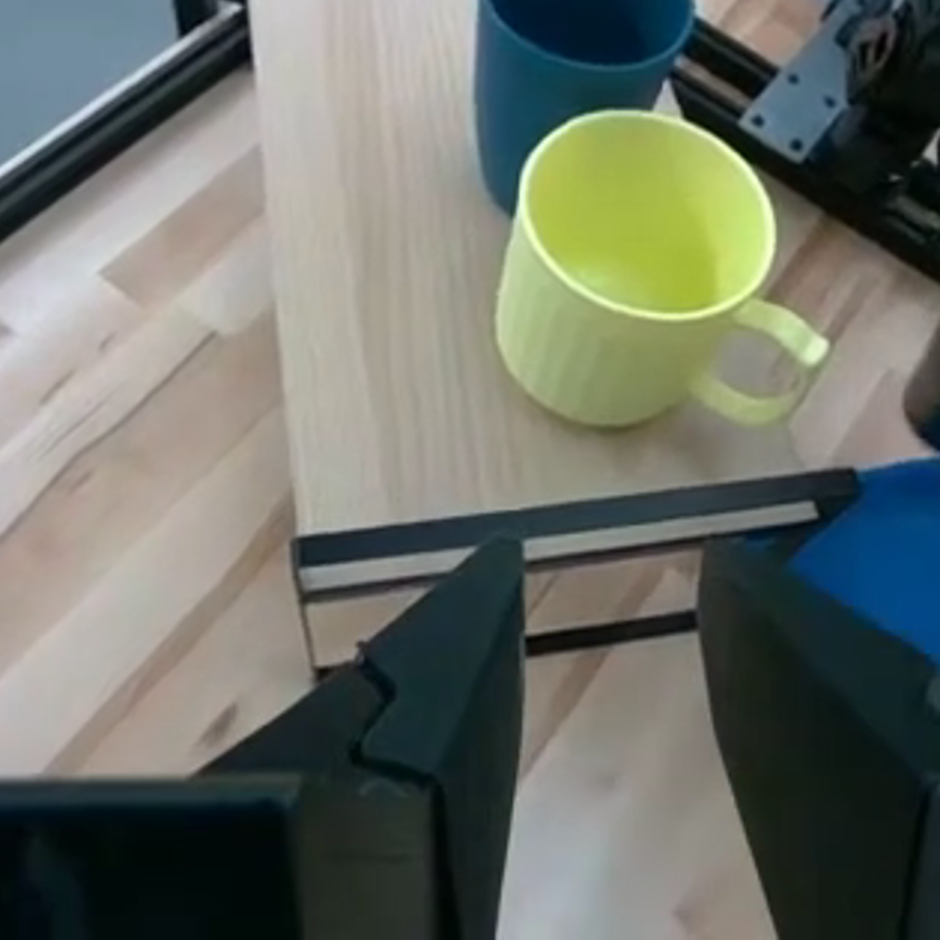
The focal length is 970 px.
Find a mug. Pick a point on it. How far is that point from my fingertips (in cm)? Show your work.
Where the fingertips would meet: pixel (617, 580), depth: about 11.0 cm
Mug: pixel (640, 270), depth: about 37.8 cm
Forward = object depth - fingertip depth = 37.8 - 11.0 = 26.8 cm
Right of the fingertips: about 3.4 cm
Down from the fingertips: about -7.4 cm
Straight-line distance = sqrt(forward^2 + right^2 + down^2) = sqrt(26.8^2 + 3.4^2 + (-7.4)^2) = 28.0 cm
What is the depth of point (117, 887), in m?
0.04
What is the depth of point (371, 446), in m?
0.36
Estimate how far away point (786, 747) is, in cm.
8.0
